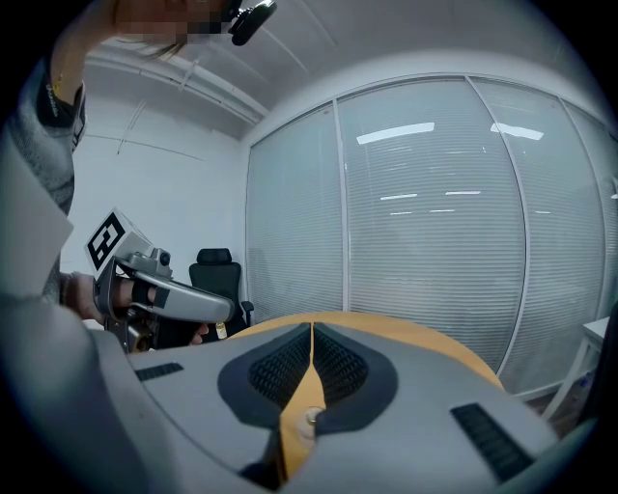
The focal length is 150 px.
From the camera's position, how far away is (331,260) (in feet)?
3.15

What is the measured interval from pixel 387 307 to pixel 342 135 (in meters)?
1.20

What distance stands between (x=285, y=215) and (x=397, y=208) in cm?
82.1

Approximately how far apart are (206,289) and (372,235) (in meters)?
1.51

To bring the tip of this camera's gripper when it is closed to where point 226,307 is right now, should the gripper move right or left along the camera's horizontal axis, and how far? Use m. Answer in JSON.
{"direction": "left", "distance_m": 0.077}

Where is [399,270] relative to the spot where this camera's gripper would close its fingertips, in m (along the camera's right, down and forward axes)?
(0.503, 0.066, 0.636)

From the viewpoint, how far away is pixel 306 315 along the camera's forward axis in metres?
0.84

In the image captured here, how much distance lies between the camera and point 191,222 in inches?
48.00

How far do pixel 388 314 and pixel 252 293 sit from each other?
1280mm

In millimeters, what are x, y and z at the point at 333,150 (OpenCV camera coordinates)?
(161, -718, 921)

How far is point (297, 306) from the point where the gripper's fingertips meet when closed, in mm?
1099

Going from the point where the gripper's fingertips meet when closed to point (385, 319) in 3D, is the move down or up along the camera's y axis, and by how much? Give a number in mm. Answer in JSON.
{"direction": "down", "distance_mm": 335}

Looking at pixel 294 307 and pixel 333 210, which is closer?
pixel 333 210

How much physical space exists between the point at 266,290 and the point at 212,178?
138.9 centimetres

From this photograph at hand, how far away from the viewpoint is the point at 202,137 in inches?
47.05

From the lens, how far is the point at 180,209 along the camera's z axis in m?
1.12

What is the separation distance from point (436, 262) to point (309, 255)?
0.80 meters

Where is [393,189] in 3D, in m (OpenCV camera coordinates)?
(0.475, -0.348, 0.741)

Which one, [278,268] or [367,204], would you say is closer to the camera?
[367,204]

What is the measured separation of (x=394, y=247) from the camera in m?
0.76

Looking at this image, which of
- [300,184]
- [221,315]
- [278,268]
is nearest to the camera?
[221,315]

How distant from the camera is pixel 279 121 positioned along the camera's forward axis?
3.919 feet

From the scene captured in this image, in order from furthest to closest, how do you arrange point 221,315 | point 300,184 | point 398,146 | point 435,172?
point 300,184 → point 398,146 → point 435,172 → point 221,315

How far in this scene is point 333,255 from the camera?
95.3 centimetres

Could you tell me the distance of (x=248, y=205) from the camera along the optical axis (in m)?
1.44

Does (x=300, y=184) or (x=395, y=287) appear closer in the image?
(x=395, y=287)

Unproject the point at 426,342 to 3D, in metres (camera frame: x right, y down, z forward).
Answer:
(0.480, 0.386, 0.450)
